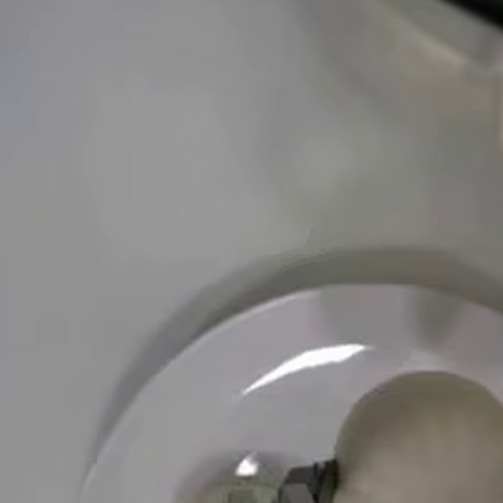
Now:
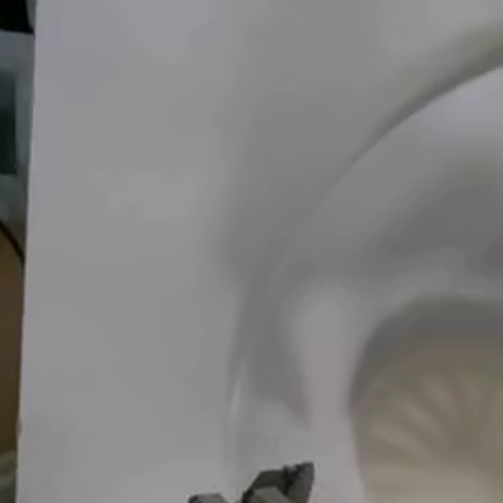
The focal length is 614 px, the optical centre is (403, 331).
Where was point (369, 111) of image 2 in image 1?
[194, 310]
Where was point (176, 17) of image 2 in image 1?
[51, 237]
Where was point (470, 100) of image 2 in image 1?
[257, 317]
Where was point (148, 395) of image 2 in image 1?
out of view
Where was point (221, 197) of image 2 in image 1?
[79, 370]
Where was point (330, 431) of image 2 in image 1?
out of view
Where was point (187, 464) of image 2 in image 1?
out of view
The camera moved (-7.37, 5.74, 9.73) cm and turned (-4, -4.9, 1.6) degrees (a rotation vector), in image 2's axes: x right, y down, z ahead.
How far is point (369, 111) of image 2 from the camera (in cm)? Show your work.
Match in image 1: (194, 310)
Lens distortion: small
Corrected for the turn = (194, 310) rotated by (4, 4.9, -1.6) degrees = (249, 273)
Disparity in y = 273 − 111 = 162 px
Pixels from centre = 273 − 331 = -58 px
Depth = (focal length × move down − pixels from centre × move ahead) ÷ disparity = (614 × 5.74 − (-58) × 9.73) ÷ 162 = (3524.36 − (-564.34)) ÷ 162 = 4088.7 ÷ 162 = 25.2 cm
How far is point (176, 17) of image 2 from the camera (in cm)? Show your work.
Match in image 1: (51, 237)
Lens distortion: small
Corrected for the turn = (51, 237) rotated by (4, 4.9, -1.6) degrees = (111, 207)
Disparity in y = 207 − 17 = 190 px
Pixels from centre = 207 − 331 = -124 px
Depth = (focal length × move down − pixels from centre × move ahead) ÷ disparity = (614 × 5.74 − (-124) × 9.73) ÷ 190 = (3524.36 − (-1206.52)) ÷ 190 = 4730.88 ÷ 190 = 24.9 cm
